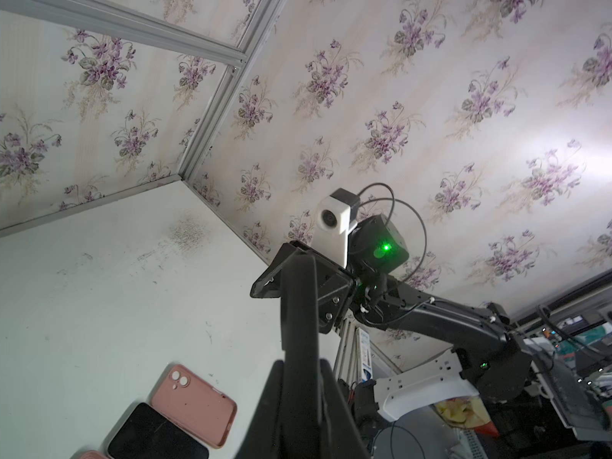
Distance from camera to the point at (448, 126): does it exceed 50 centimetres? Yes
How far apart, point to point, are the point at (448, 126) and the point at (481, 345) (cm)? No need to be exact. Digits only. 48
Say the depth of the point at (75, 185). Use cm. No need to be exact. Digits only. 56
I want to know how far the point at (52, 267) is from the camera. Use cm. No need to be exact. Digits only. 46
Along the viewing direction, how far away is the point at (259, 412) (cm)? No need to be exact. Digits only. 7
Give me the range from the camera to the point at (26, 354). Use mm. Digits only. 378
